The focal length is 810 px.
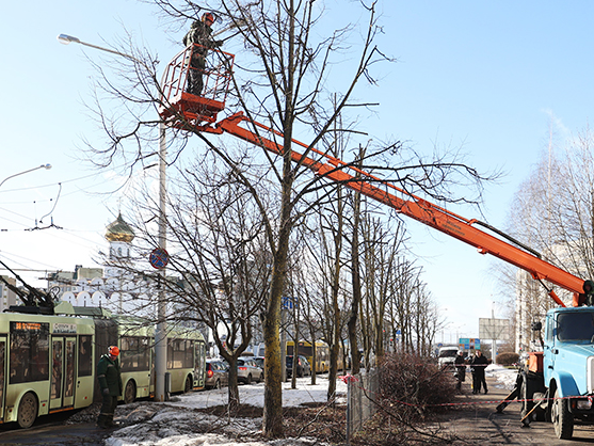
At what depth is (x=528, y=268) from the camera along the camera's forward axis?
18.3 m

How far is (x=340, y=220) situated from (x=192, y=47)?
825 cm

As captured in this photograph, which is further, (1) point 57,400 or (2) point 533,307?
(2) point 533,307

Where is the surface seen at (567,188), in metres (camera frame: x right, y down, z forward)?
(11.57, -1.48, 34.27)

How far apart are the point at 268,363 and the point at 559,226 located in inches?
976

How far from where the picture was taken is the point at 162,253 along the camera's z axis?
17.2 metres

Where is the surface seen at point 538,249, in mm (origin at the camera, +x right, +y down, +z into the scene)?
(12320, 1332, 41193)

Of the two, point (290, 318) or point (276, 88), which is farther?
point (290, 318)

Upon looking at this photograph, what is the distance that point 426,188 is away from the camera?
13192 mm

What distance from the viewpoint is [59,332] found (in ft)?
62.1

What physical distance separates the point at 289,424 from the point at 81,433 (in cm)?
423

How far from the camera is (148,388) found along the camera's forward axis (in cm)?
2422

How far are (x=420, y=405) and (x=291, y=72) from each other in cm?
909

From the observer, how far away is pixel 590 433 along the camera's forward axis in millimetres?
15946

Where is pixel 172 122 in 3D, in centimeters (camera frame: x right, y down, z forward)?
(-210, -170, 1370)

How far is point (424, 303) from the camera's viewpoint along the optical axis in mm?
57988

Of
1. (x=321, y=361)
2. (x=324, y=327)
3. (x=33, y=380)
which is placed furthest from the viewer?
(x=321, y=361)

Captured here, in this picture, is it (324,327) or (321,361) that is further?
(321,361)

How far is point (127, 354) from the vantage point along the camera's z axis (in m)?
22.7

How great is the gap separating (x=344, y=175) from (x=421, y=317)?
41651 millimetres

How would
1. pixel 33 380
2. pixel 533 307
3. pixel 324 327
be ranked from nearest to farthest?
pixel 33 380
pixel 324 327
pixel 533 307

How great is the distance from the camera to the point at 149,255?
18433 mm

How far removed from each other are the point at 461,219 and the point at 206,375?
17936 millimetres
